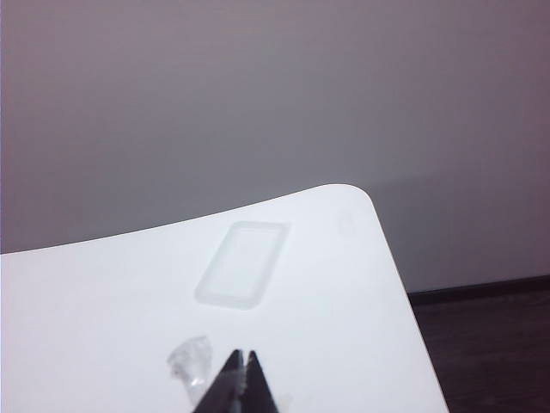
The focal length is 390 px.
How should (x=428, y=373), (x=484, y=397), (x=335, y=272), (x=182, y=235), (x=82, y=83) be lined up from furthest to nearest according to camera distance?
(x=484, y=397), (x=82, y=83), (x=182, y=235), (x=335, y=272), (x=428, y=373)

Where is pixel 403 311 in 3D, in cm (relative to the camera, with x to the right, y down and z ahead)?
(10.5, 9.0, 33.3)

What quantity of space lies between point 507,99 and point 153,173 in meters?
0.707

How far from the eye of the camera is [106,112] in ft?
2.402

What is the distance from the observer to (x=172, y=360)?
1.115ft

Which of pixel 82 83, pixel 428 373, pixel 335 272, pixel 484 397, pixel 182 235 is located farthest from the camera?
pixel 484 397

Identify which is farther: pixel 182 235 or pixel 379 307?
pixel 182 235

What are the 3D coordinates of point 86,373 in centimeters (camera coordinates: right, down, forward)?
(-17.0, 14.8, 34.5)

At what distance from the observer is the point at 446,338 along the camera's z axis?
3.544ft

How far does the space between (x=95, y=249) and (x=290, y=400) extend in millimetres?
323

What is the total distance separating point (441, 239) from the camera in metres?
0.963

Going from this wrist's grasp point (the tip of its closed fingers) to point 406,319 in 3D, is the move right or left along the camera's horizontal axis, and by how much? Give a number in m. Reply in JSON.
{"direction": "right", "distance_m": 0.115}

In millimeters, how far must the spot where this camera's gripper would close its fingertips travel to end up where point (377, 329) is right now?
253

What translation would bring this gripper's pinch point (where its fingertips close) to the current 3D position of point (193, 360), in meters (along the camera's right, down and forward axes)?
(-0.064, 0.094, 0.238)

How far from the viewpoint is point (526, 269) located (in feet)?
3.446

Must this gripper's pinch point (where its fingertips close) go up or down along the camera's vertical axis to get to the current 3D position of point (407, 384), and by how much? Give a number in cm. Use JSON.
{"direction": "down", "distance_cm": 9.2}

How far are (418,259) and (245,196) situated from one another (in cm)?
48.6

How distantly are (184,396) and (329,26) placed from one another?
1.906 ft

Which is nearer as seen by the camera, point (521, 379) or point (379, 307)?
point (379, 307)

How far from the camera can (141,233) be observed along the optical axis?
1.636 ft

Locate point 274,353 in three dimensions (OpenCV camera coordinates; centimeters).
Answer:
(-0.4, 12.2, 32.5)

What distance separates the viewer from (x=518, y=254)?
1000mm

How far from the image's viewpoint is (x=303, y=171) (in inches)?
32.65

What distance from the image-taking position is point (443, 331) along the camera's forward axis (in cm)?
109.8

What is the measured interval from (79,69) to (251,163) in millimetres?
349

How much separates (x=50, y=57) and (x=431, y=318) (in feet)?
3.658

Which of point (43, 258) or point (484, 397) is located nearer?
point (43, 258)
